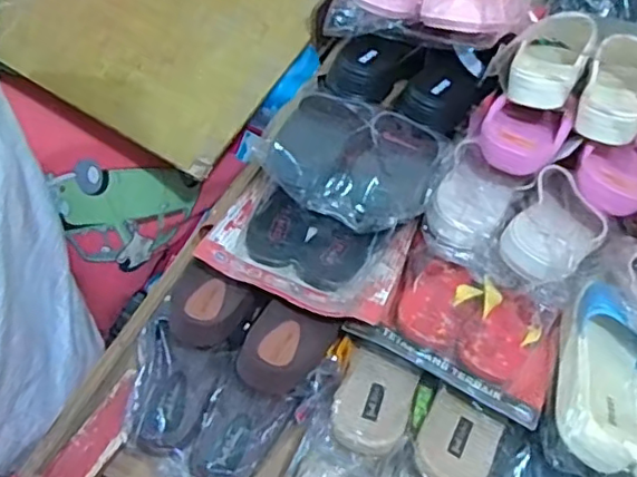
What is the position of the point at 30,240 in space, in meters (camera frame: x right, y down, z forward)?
(-0.386, 0.002, 0.868)

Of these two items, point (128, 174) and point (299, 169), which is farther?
point (128, 174)

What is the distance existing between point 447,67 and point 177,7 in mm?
446

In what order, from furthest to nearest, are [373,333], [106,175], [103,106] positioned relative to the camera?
[106,175], [103,106], [373,333]

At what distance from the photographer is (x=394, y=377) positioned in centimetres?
66.6

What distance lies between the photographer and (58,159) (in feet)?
3.358

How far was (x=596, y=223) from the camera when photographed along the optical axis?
0.734m

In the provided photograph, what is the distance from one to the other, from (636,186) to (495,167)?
15.6 cm

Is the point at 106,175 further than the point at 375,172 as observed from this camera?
Yes

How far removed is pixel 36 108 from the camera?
0.977m

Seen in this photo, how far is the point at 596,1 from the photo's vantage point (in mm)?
935

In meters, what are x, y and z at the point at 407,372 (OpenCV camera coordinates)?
(0.092, 0.138, 0.668)

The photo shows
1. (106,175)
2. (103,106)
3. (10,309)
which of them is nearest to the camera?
(10,309)

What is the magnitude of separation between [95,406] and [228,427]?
5.81 inches

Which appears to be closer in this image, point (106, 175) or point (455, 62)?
point (455, 62)

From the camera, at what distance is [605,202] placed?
73.0 cm

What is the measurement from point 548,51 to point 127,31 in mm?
631

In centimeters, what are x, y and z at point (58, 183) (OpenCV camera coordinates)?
(-41.5, -8.8, 103.5)

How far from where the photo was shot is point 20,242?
0.839 metres

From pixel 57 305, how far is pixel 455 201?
22.74 inches

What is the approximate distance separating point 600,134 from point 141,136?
601 mm

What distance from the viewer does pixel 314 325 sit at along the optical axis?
26.58 inches

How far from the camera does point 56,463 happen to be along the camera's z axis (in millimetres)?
663
